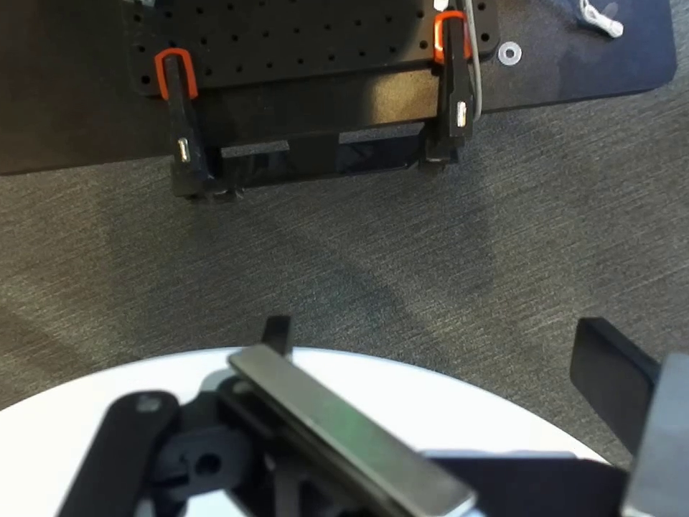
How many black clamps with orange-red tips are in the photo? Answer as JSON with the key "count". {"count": 2}
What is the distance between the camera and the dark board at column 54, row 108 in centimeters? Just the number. 43.7
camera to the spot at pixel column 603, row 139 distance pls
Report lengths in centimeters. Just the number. 104.9
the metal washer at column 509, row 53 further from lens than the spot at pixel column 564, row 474 Yes
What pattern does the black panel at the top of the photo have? It has rows of small round holes.
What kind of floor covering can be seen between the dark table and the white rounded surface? Dark grey carpet
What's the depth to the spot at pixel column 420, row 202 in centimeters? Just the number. 105.0
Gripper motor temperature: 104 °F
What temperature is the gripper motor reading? 104 °F
